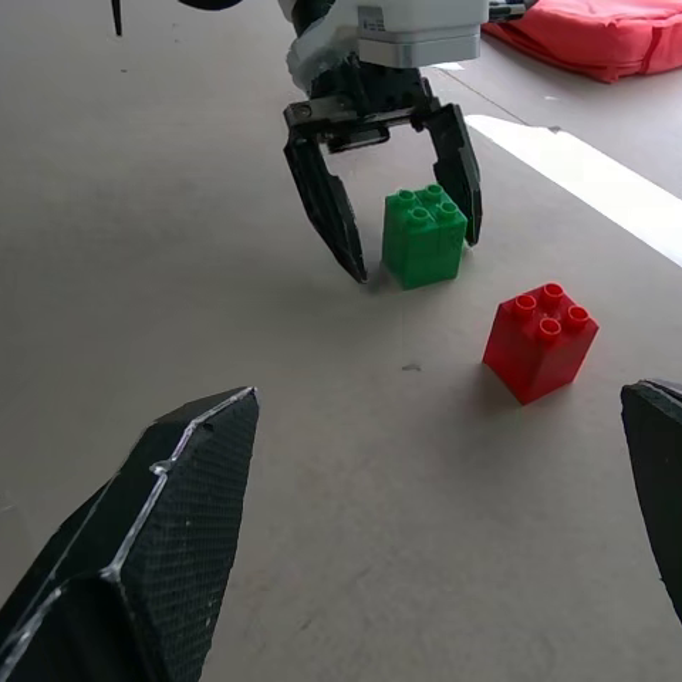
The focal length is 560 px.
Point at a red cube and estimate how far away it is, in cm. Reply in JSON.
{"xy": [542, 334], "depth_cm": 21.9}
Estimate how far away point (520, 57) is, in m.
0.499
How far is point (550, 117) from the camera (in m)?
0.424
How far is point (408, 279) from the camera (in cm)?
28.0
